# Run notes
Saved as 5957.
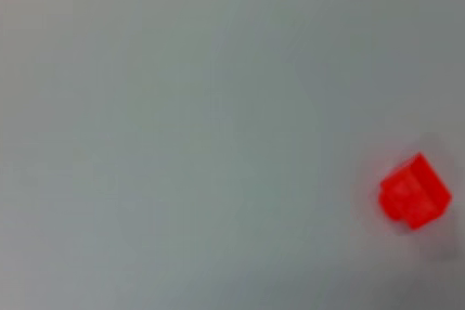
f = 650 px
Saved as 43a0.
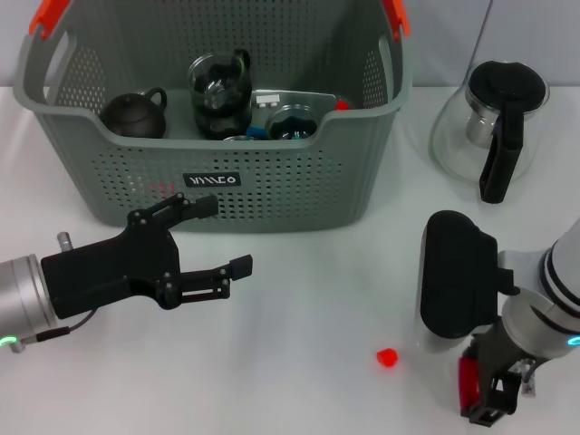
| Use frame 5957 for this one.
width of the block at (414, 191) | 1.8cm |
